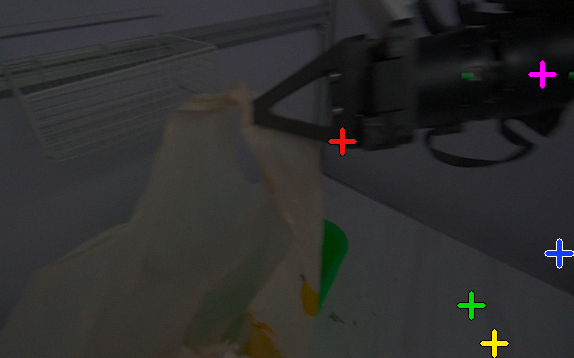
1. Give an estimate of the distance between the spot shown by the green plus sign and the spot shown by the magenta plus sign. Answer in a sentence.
From the spot shown by the green plus sign to the spot shown by the magenta plus sign it is 0.489 meters.
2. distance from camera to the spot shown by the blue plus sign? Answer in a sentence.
The estimated depth of the spot shown by the blue plus sign from the camera is 0.691 meters.
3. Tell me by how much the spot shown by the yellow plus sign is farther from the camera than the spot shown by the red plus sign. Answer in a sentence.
The distance from the camera to the spot shown by the yellow plus sign exceeds that to the spot shown by the red plus sign by 0.304 meters.
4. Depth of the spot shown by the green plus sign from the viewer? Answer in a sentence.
The spot shown by the green plus sign is at a depth of 0.591 meters.
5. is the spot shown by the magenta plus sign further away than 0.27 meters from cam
no
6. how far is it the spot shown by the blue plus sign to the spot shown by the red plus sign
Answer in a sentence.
Measured in 3D, the distance from the spot shown by the blue plus sign to the spot shown by the red plus sign is 0.687 meters.
